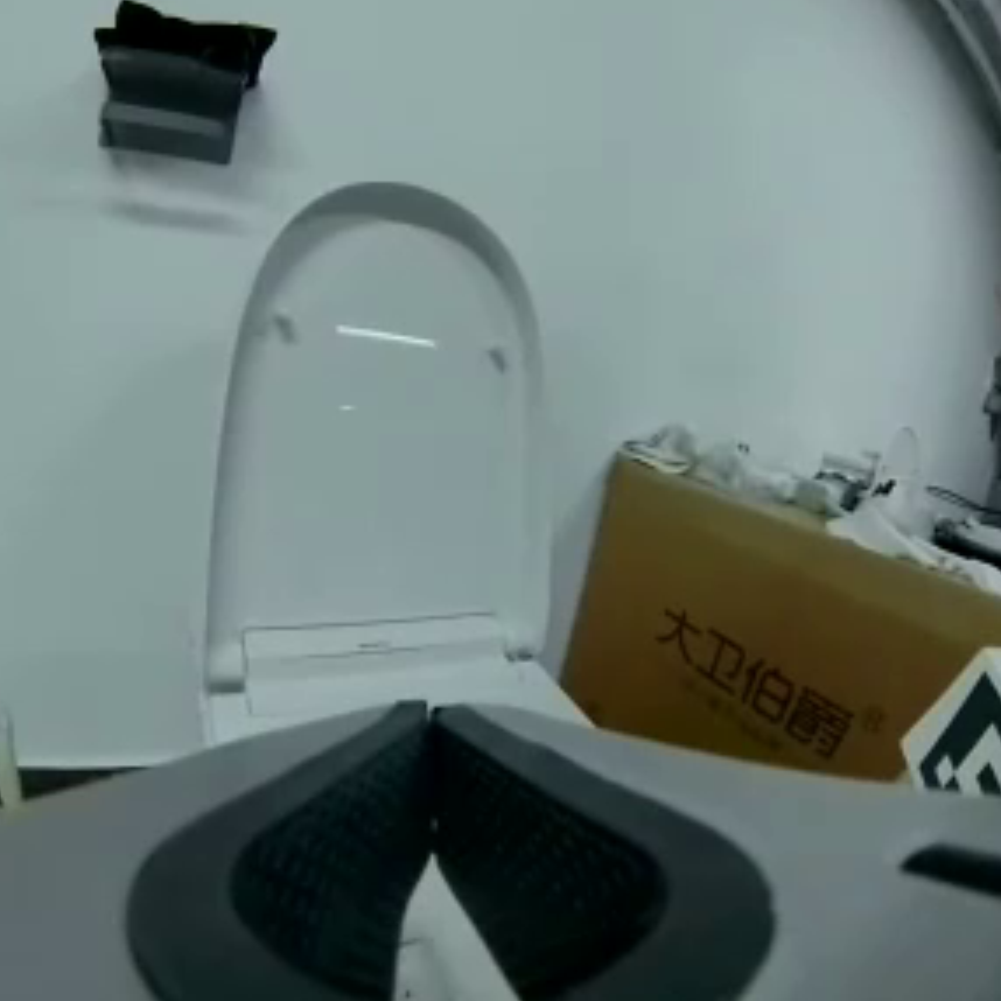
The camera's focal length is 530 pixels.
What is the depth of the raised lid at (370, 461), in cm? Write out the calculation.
Real span ≈ 48.2 cm
Edges: (354, 190), (380, 620)
Apparent span = sqrt((380 - 354)^2 + (620 - 190)^2) = 431 px
Distance from the camera = focal length * real span / apparent span = 530 * 48.2 / 431 = 59.3 cm
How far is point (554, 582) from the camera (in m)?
0.995
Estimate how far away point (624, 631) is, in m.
0.940
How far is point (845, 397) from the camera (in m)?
1.327
